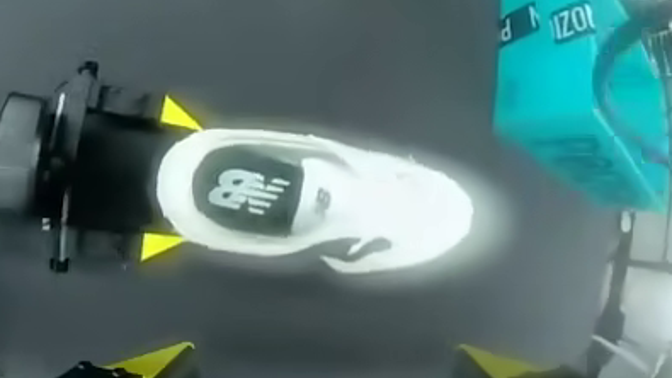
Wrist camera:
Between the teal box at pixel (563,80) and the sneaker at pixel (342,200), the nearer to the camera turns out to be the sneaker.
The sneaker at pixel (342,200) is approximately 0.078 m in width.
